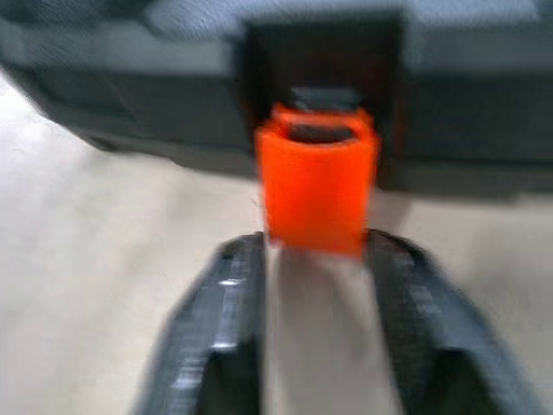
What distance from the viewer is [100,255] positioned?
12.8 cm

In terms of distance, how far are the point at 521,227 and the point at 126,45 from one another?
0.119 meters

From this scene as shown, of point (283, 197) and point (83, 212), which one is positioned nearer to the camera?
point (283, 197)

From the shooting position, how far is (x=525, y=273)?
0.093 m

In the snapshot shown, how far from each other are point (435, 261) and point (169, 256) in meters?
0.087

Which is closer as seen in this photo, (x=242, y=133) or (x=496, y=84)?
(x=496, y=84)

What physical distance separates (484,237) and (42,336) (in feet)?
0.486

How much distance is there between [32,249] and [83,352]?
5.2cm

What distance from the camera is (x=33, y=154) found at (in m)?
0.159

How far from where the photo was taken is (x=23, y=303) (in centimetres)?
12.5

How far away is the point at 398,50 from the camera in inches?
2.74

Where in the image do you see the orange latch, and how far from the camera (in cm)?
(316, 177), 7.9 cm

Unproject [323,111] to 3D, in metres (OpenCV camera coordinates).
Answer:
(0.012, -0.023, 0.084)

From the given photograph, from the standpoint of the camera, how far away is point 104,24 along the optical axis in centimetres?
8.8

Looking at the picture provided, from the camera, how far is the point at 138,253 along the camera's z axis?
125mm

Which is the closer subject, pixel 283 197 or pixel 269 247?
pixel 283 197

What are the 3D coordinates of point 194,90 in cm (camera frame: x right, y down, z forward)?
(-2.1, -2.9, 8.6)

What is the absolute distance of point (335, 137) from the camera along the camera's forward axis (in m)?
0.082
